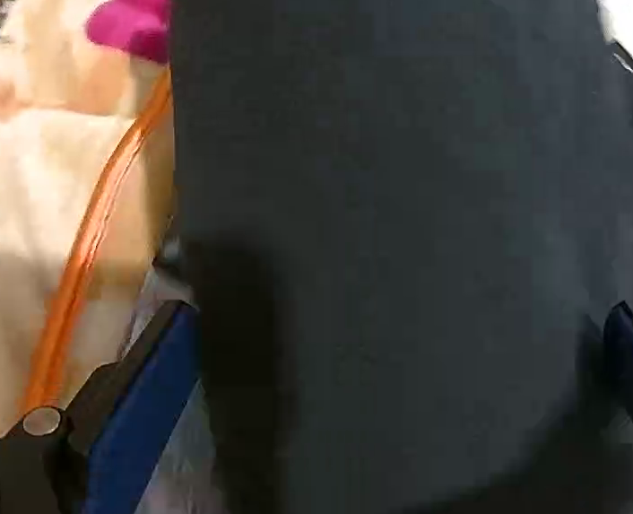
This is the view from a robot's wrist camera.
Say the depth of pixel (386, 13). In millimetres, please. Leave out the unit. 108
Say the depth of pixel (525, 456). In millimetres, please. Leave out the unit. 100
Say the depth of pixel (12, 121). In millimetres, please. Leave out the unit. 202
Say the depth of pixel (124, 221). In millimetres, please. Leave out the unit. 180
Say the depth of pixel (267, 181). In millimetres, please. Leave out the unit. 111
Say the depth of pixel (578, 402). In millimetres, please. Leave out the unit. 102
